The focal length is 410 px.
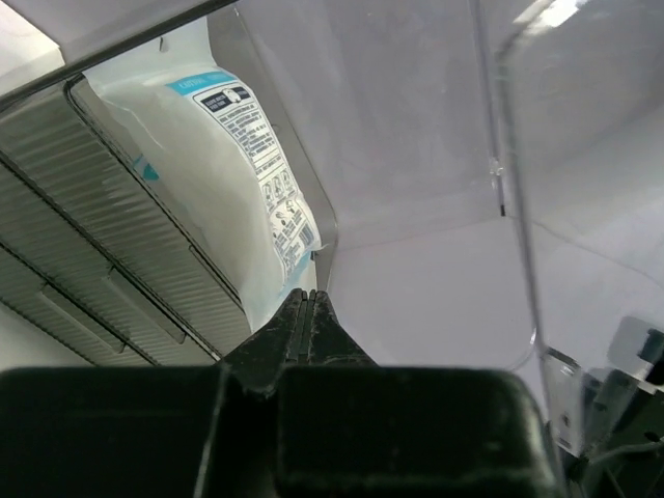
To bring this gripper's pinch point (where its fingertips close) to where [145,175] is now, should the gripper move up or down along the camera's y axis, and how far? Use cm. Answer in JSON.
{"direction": "up", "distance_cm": 5.3}

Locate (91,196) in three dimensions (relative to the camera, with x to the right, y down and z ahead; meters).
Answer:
(-0.112, -0.027, 0.195)

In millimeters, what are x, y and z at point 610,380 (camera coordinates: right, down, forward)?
(196, 87, 276)

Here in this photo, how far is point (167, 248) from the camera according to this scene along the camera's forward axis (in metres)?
0.218

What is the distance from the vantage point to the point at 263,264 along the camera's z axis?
0.729 feet

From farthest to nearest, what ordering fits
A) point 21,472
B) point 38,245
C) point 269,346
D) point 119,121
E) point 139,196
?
1. point 38,245
2. point 139,196
3. point 119,121
4. point 269,346
5. point 21,472

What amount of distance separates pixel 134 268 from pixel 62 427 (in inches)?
8.45

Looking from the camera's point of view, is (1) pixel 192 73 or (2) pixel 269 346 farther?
(1) pixel 192 73

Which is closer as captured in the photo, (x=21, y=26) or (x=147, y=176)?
(x=147, y=176)

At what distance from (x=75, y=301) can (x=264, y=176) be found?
5.72 inches

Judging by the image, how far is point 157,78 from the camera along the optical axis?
185mm

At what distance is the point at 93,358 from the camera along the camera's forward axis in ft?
0.991

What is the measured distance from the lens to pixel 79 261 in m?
0.227

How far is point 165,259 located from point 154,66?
9.7 cm

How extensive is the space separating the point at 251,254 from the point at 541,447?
198 millimetres

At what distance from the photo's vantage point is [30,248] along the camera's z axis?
0.223 m

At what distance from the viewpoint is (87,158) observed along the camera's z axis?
181 mm

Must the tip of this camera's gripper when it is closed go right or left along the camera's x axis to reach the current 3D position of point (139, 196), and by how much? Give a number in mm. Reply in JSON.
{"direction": "left", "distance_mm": 84}

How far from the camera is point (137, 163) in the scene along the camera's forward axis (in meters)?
0.186

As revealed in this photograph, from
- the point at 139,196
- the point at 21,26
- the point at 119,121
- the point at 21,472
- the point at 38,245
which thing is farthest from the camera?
the point at 21,26

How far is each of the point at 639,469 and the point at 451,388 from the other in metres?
0.285

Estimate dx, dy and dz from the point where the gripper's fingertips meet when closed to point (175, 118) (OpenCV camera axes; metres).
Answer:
(-0.063, -0.078, 0.036)

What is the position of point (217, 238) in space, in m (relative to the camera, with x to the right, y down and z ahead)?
(-0.056, -0.008, 0.216)

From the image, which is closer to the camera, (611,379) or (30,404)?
(30,404)

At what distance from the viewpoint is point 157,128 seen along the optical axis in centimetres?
18.2

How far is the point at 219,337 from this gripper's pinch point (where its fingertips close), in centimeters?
14.2

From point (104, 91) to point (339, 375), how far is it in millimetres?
178
